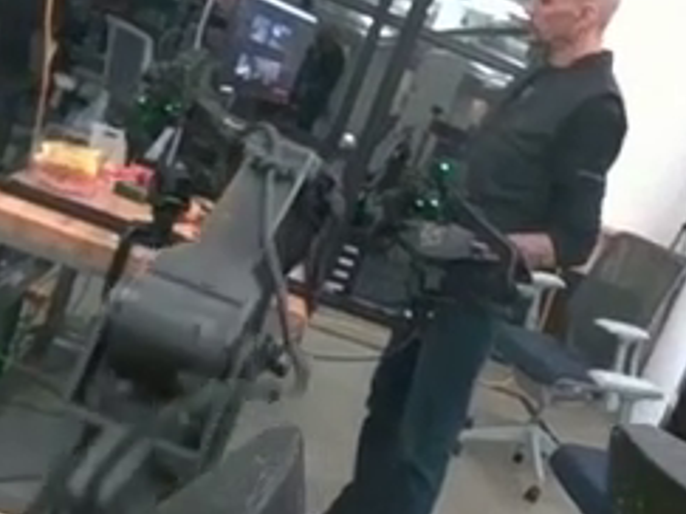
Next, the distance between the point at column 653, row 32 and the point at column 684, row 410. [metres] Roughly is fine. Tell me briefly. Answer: Close to 3.8 m.
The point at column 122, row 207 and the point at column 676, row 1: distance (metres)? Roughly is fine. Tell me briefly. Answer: Best guess: 3.0 m.
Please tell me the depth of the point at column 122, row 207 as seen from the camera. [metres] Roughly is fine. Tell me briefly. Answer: Approximately 2.1 m.
